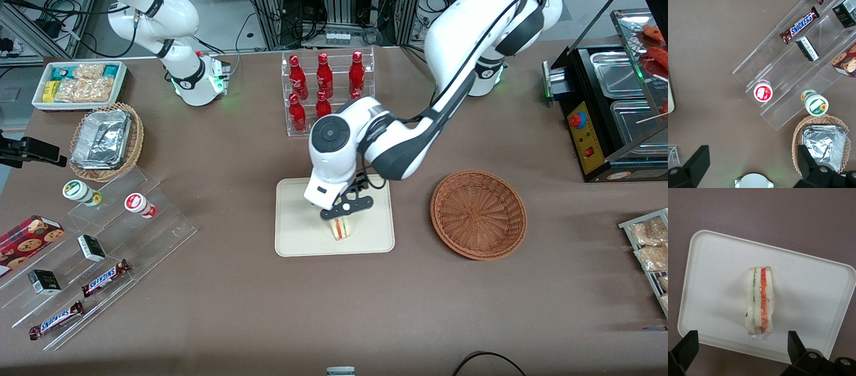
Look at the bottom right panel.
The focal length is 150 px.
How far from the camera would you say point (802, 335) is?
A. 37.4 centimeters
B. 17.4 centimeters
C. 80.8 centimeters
A.
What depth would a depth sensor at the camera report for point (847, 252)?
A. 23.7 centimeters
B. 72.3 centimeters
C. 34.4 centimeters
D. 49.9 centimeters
C.
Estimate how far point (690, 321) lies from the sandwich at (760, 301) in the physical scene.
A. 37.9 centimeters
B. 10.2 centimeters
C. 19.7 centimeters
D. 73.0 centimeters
C.
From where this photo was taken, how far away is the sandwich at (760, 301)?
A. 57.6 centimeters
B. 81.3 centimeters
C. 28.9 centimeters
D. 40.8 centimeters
C.
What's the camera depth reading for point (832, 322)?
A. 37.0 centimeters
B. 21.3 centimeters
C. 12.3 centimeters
A.
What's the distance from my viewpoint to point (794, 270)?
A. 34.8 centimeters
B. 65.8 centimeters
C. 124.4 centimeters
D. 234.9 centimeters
A.
